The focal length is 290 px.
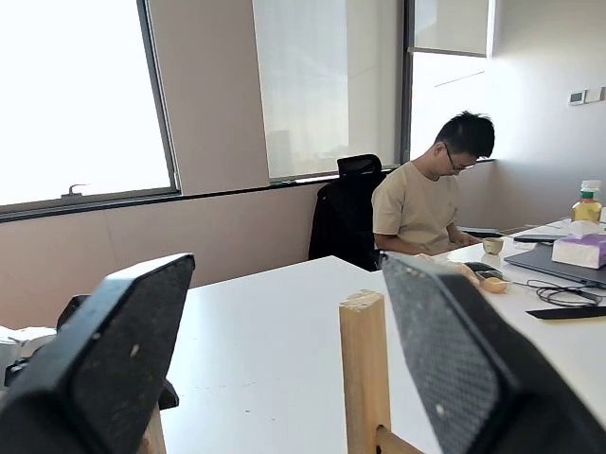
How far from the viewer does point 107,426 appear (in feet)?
0.197

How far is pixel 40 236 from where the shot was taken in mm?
1244

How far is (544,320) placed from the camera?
21.24 inches

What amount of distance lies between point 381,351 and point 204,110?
152.0 cm

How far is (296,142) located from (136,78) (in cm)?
84.4

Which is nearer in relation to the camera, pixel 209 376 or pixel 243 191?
pixel 209 376

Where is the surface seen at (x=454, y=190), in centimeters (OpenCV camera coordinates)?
(72.4, -24.3, 130.4)

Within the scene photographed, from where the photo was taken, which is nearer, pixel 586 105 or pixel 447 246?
pixel 447 246

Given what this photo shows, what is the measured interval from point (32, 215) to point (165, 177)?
22.16 inches

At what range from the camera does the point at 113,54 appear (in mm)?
1277

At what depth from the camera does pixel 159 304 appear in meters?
0.080

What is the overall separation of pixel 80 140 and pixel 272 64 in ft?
3.336

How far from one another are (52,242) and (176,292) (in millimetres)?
1560

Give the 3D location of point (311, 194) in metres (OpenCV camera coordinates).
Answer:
(0.090, -0.287, 1.649)

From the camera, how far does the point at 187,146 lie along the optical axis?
1.391 meters

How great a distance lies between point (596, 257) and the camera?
26.41 inches

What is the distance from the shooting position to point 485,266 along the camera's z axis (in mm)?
732

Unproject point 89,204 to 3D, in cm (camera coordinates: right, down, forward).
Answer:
(-94.3, -18.1, 132.4)

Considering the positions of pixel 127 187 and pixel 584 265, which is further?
pixel 127 187

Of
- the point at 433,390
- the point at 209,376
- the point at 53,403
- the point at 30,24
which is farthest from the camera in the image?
the point at 30,24

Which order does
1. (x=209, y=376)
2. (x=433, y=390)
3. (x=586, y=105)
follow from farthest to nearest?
(x=586, y=105)
(x=209, y=376)
(x=433, y=390)

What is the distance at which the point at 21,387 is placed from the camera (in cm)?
4.7

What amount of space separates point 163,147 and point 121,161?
20.3cm
